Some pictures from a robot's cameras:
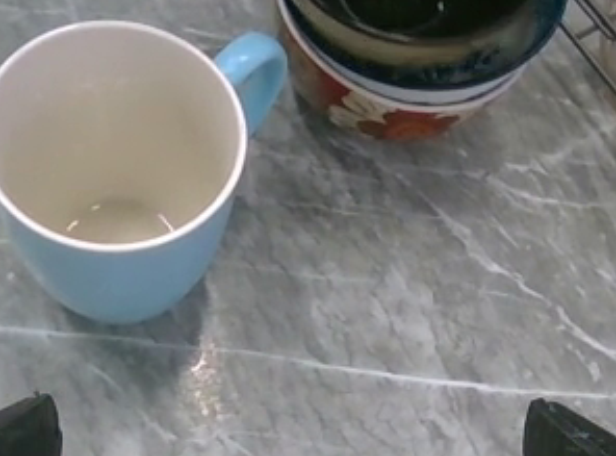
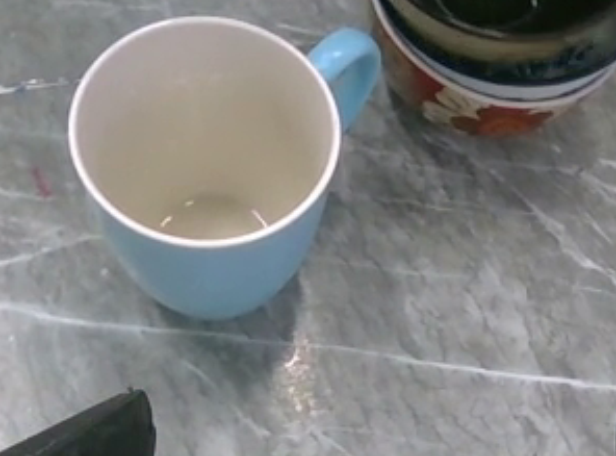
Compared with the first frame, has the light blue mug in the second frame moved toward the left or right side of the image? right
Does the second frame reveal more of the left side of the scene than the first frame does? yes
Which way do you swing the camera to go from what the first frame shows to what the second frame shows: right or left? left
